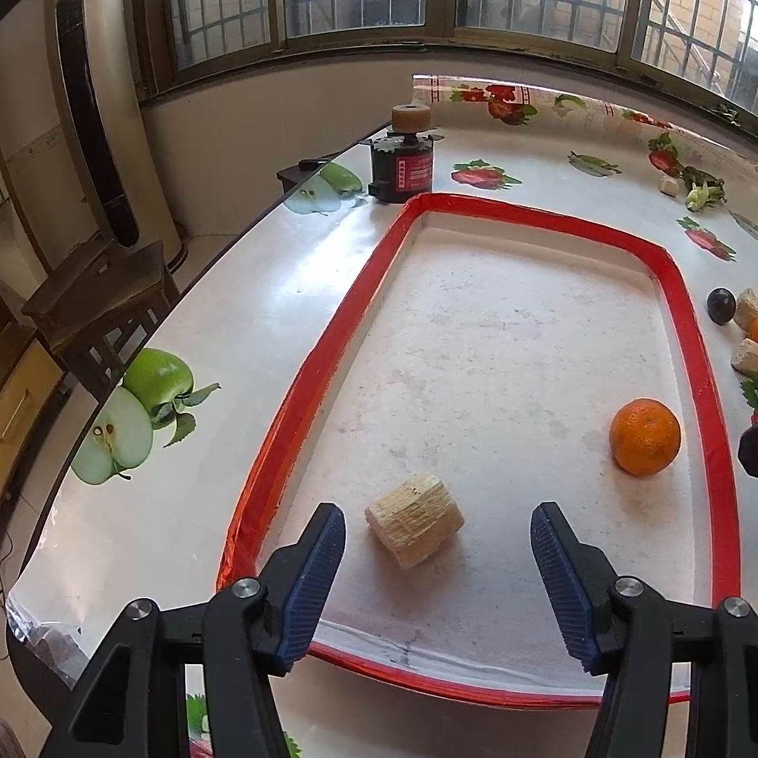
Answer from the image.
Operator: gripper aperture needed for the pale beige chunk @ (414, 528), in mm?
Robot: 31 millimeters
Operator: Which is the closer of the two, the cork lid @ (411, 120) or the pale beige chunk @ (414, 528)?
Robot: The pale beige chunk
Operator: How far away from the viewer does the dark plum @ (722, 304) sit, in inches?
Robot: 9.5 inches
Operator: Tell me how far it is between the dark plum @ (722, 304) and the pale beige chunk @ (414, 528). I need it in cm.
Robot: 28.6 centimeters
